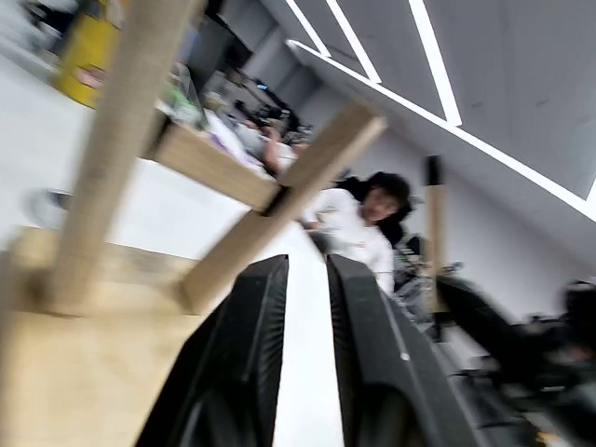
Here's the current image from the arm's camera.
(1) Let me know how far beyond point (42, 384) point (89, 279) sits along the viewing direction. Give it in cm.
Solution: about 2.6 cm
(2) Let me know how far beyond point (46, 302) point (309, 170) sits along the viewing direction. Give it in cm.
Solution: about 7.6 cm
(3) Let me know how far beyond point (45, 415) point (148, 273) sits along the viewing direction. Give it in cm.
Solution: about 10.2 cm
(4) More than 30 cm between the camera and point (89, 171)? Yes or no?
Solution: no
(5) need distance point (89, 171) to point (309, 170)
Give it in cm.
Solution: about 14.3 cm
